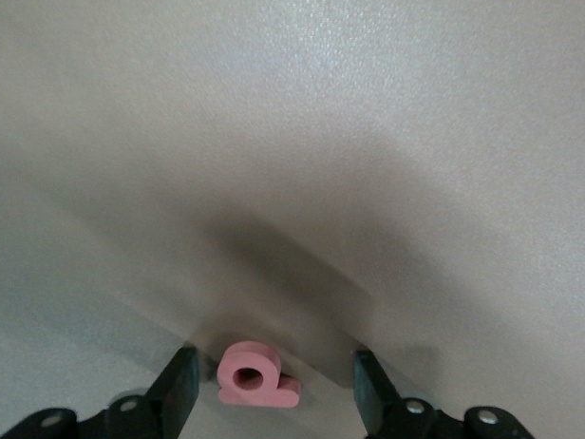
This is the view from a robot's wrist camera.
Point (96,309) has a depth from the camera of fifteen centimetres.
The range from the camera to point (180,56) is twelve centimetres.
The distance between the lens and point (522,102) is twelve centimetres.
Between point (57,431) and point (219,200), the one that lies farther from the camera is point (219,200).
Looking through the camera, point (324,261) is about fourteen centimetres away.
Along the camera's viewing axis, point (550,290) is thirteen centimetres out.
